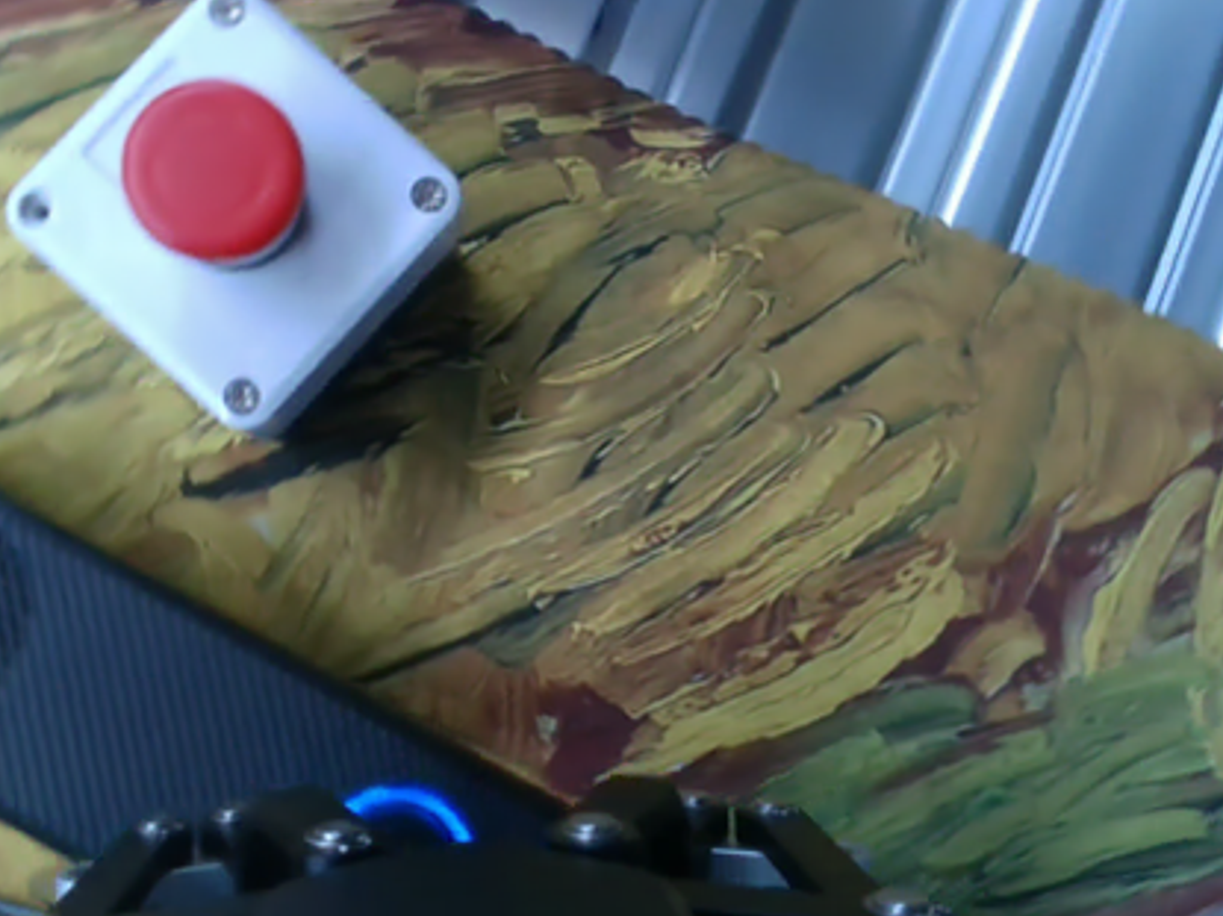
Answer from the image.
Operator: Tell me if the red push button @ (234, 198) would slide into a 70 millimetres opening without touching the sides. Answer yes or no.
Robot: yes
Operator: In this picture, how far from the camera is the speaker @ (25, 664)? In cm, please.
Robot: 28.2 centimetres
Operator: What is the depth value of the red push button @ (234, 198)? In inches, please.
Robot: 9.7 inches
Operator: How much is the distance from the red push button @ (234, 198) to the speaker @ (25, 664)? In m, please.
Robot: 0.111 metres
